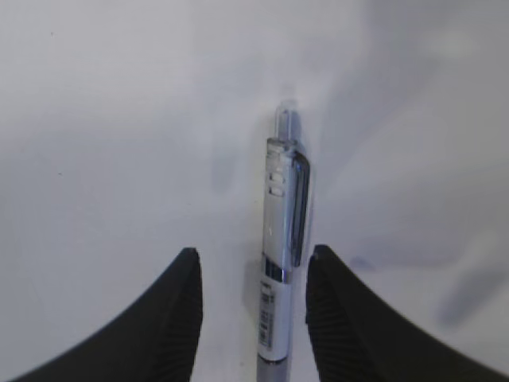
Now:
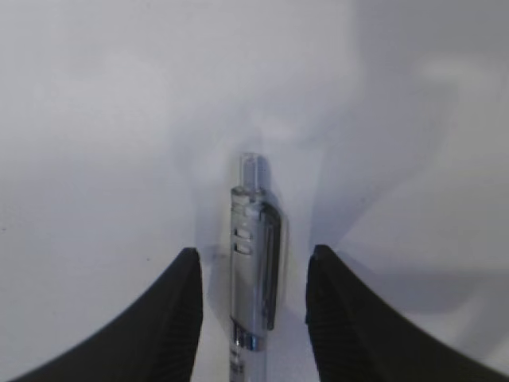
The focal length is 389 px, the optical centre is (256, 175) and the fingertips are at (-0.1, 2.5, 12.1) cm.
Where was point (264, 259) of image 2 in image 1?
[293, 204]
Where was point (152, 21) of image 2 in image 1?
out of view
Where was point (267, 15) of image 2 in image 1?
out of view
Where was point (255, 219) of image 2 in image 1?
[288, 165]
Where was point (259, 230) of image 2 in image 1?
[291, 175]
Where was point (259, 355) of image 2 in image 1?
[287, 287]
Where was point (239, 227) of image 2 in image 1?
[274, 172]
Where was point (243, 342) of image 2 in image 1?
[274, 274]
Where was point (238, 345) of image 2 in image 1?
[270, 277]
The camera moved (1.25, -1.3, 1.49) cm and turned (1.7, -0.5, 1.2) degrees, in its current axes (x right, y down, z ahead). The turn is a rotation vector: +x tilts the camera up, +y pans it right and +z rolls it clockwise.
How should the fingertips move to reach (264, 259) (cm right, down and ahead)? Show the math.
Same point in image 1: (293, 204)
Lens distortion: small
Without the rotation = (293, 204) rotated by (-1.7, 0.5, -1.2) degrees = (297, 215)
Parallax in y = 215 − 259 = -44 px
Pixels from centre = 215 − 175 = 40 px
Depth = (focal length × move down − pixels from centre × move ahead) / parallax = (389 × (-1.3) − 40 × 1.49) / (-44) = (-505.7 − 59.6) / (-44) = -565.3 / (-44) = 12.8 cm
Right of the camera = (x − centre x) × depth / focal length = (264 − 256) × 12.8 / 389 = 0.3 cm
Down from the camera = (y − centre y) × depth / focal length = (259 − 175) × 12.8 / 389 = 2.8 cm
From the fingertips = (right, down, depth) − fingertips = (0.3, 2.8, 12.8) − (-0.1, 2.5, 12.1) = (0.4, 0.3, 0.7) cm
Is that point where the fingertips would close? maybe
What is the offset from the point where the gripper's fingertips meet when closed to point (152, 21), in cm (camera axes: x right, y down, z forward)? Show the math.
Same point in image 1: out of view, so can't triangulate
Depth ≈ 11.8 cm
Right of the camera = (x − centre x) × depth / focal length = (152 − 256) × 11.8 / 389 = -3.2 cm
Down from the camera = (y − centre y) × depth / focal length = (21 − 175) × 11.8 / 389 = -4.7 cm
From the fingertips = (right, down, depth) − fingertips = (-3.2, -4.7, 11.8) − (-0.1, 2.5, 12.1) = (-3.1, -7.2, -0.3) cm
Is that point where the fingertips would close? no
